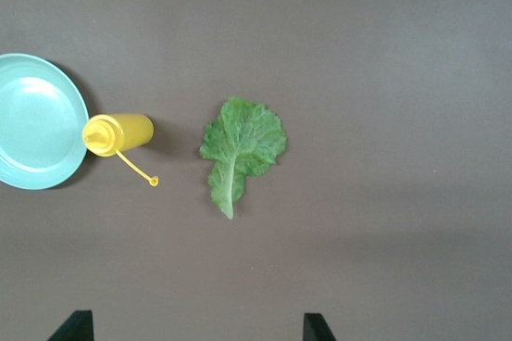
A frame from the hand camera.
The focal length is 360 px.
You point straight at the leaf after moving 4.3 centimeters to the right and 9.0 centimeters up.
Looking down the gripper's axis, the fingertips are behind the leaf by 37.0 centimeters.
